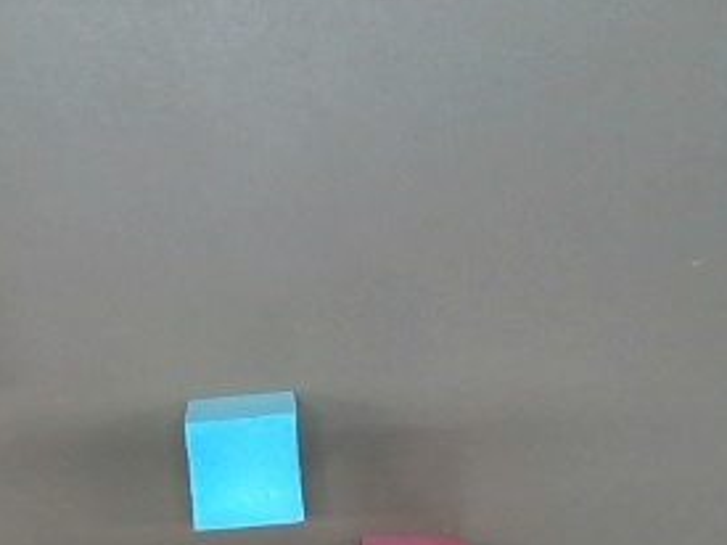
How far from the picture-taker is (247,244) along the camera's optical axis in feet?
1.89

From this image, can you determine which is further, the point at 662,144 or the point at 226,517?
the point at 662,144

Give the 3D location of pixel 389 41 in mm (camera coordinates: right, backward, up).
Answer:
(12, -574, 121)

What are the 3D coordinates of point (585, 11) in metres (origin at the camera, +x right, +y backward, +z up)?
(0.114, -0.585, 0.135)

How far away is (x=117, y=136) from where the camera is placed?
562 mm

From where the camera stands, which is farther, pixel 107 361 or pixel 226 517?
pixel 107 361

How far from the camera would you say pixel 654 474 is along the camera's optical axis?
61.4 centimetres

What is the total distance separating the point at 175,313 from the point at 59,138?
0.12 meters

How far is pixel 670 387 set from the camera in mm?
610

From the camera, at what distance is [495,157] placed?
0.59 m

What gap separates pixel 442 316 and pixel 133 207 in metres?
0.18

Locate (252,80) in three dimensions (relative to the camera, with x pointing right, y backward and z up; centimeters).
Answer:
(-6.1, -56.8, 10.2)

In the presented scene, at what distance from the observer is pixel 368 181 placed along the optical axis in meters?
0.58

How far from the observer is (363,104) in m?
0.58

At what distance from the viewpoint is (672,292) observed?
60.5 centimetres

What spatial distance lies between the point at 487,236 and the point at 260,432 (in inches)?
6.70

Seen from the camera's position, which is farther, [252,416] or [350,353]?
[350,353]

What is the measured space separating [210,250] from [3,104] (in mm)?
137

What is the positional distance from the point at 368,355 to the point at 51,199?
198 mm

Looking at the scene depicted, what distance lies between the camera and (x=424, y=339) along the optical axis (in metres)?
0.59

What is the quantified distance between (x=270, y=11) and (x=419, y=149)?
108 mm
